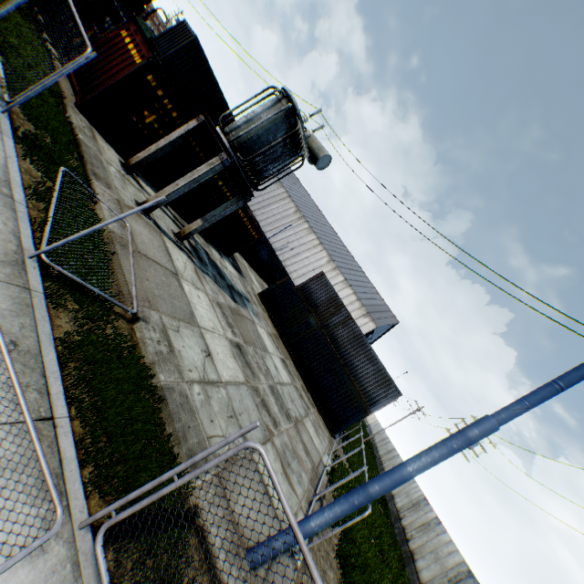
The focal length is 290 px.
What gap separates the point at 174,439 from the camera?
542 cm

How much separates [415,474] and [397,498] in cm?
3036

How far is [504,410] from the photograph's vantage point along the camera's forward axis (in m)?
5.21

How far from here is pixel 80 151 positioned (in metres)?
8.45

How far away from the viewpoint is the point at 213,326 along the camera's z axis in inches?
408

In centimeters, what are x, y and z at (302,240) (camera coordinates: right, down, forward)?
(201, -986, 5584)

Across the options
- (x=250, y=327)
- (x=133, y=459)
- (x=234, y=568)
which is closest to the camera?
(x=133, y=459)

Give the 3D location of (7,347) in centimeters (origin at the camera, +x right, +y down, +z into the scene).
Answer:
(-332, 65, 341)

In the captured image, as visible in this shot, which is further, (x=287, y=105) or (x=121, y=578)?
(x=287, y=105)

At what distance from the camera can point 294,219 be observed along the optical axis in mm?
57688

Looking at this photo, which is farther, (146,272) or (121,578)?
(146,272)

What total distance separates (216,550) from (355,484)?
51.3 ft

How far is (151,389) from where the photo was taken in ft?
18.2

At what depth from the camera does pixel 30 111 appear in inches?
269

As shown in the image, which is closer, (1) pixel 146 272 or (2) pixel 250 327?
(1) pixel 146 272

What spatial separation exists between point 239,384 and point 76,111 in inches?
408

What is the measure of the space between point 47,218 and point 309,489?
11046 millimetres

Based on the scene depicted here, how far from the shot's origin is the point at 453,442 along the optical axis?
204 inches

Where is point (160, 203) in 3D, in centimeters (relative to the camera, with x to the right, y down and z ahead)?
(-457, -305, 1012)

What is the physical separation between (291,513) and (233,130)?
36.3ft

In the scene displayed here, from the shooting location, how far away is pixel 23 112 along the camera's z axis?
22.3 ft

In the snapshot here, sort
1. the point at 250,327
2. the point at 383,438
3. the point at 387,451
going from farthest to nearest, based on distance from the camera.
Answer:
1. the point at 383,438
2. the point at 387,451
3. the point at 250,327

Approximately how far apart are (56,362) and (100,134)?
998cm
